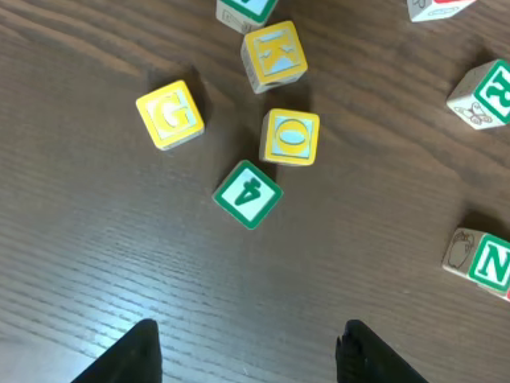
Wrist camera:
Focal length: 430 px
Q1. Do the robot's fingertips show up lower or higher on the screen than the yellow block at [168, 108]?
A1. Lower.

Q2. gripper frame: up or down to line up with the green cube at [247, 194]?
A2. Down.

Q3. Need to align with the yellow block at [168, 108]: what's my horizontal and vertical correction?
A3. 1.7 inches to the left, 0.3 inches up.

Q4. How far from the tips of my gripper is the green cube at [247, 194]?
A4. 6.1 inches.

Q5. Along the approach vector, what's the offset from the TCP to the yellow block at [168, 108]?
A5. 6.6 inches.

